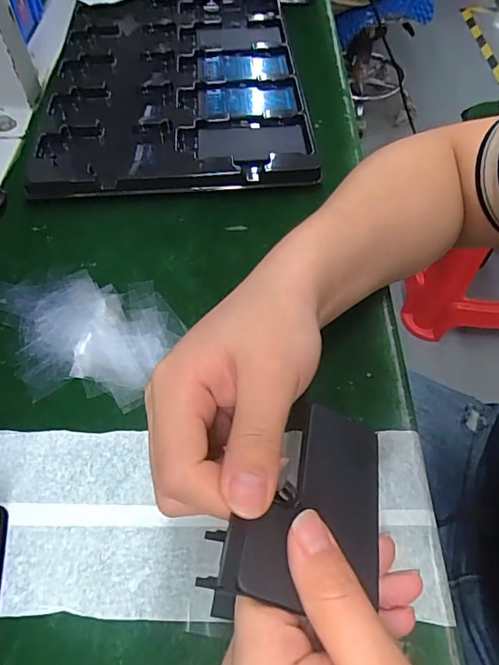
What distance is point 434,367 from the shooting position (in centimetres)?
117.1

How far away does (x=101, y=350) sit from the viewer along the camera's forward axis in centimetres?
29.9

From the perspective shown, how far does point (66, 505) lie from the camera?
25.0cm

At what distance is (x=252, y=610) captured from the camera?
0.149 meters

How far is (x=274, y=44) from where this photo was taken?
0.469 metres

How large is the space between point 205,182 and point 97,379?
171 mm

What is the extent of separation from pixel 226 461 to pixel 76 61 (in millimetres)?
442

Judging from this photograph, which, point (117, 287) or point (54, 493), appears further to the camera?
point (117, 287)

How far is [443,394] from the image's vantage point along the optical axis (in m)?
0.529

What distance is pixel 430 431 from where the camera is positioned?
1.635 feet

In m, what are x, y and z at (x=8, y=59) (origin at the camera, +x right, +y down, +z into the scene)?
(-0.201, -0.228, 0.396)

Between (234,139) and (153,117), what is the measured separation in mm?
70

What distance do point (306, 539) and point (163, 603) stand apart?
10.9cm

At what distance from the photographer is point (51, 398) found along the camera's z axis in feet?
0.924

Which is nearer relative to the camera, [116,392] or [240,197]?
[116,392]

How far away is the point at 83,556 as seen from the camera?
0.237 m

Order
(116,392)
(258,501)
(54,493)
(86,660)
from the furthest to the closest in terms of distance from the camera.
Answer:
(116,392) > (54,493) > (86,660) > (258,501)

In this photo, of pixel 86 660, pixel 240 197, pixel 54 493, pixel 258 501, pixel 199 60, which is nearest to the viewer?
pixel 258 501

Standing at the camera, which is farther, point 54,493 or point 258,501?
point 54,493

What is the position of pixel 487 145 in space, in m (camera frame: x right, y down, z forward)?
(0.145, -0.114, 0.287)

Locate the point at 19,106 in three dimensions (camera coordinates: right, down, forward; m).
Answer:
(-0.207, -0.204, 0.430)

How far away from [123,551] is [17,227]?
248mm

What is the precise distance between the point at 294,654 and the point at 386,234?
0.205 meters
